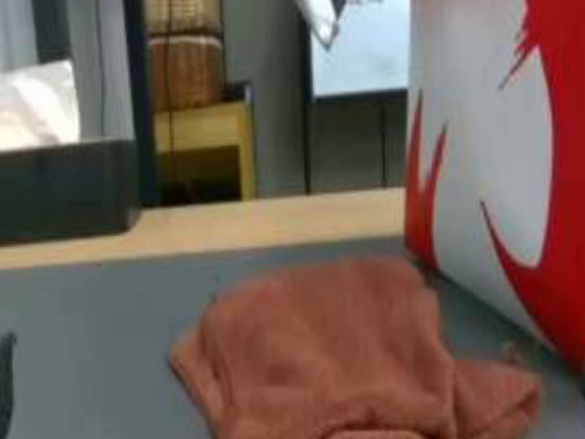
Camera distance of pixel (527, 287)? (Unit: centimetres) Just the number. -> 36.1
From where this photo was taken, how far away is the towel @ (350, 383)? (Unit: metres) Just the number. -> 0.264
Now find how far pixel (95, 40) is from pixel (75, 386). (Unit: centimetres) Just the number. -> 92.9
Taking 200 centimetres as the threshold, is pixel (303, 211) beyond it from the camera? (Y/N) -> N
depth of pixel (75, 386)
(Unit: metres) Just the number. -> 0.360
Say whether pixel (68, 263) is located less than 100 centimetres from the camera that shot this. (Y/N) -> Y
